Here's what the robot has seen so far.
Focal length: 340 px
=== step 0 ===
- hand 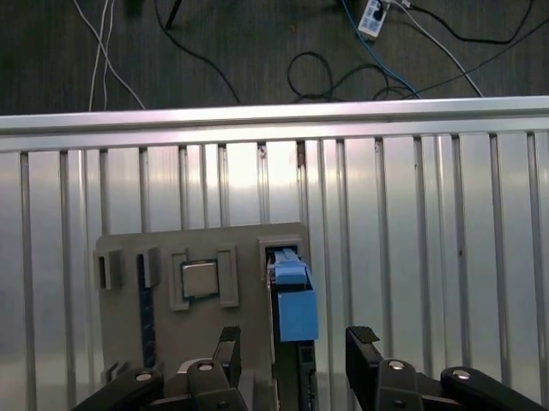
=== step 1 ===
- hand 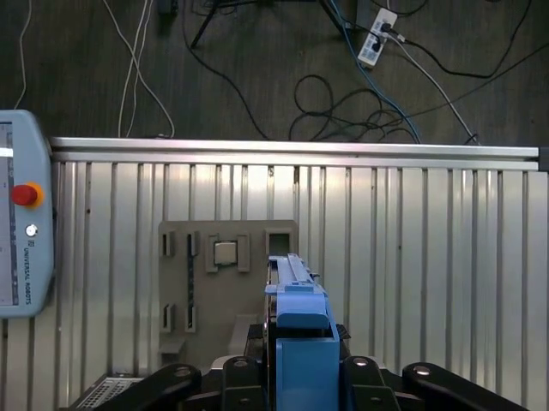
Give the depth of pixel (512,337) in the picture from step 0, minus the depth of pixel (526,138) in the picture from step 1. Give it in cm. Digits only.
-104.5
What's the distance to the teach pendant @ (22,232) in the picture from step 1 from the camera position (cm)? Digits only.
47.8
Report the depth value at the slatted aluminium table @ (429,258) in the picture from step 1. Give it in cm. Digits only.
52.6
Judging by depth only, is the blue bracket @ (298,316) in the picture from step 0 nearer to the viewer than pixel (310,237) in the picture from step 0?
Yes
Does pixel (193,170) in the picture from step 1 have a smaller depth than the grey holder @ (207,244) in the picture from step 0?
No
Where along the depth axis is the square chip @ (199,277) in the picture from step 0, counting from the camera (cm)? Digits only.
32.3
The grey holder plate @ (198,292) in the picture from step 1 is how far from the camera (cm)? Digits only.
50.9
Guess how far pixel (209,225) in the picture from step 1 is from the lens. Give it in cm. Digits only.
51.1
